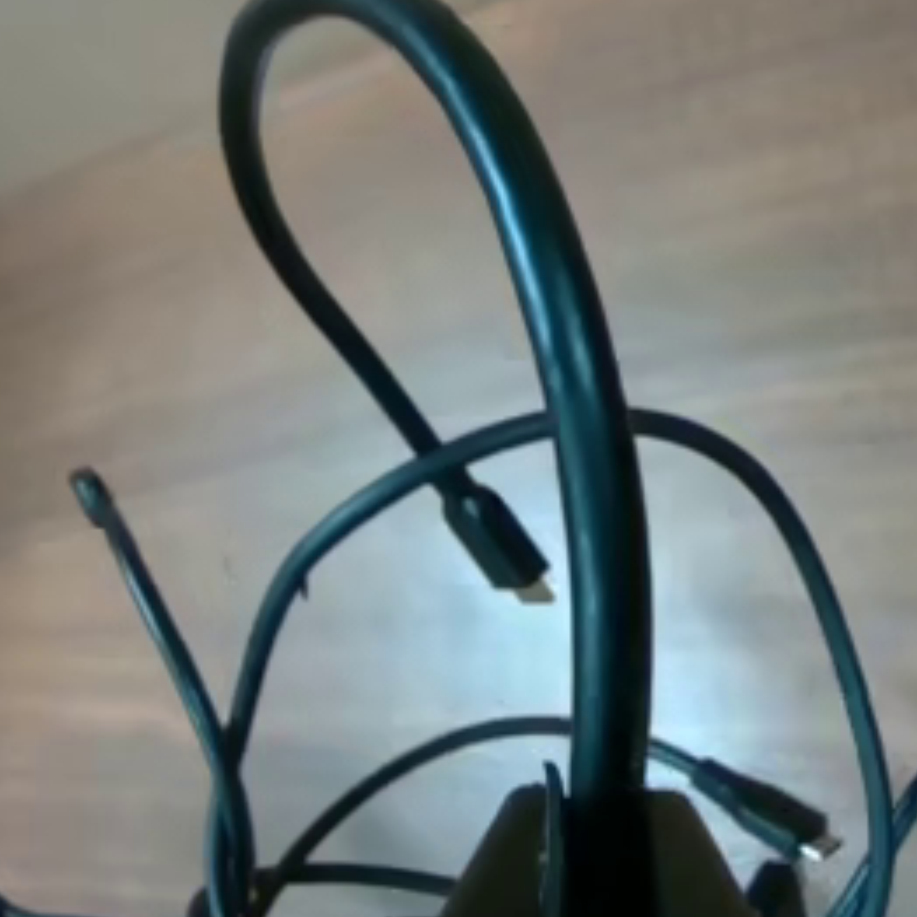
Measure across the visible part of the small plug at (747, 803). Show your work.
Physical size ≈ 5.5 cm
Edges: (695, 774), (836, 852)
Size in pixels = √((836 - 695)² + (852 - 774)²) = 161 px
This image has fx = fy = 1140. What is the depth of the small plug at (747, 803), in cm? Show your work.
Distance from the camera = focal length × physical size / size in pixels = 1140 × 5.5 / 161 = 38.9 cm
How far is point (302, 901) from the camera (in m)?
0.481
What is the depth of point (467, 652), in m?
0.474
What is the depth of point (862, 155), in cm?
44.5
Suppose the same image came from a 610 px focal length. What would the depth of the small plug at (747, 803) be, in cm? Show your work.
Distance from the camera = focal length × physical size / size in pixels = 610 × 5.5 / 161 = 20.8 cm
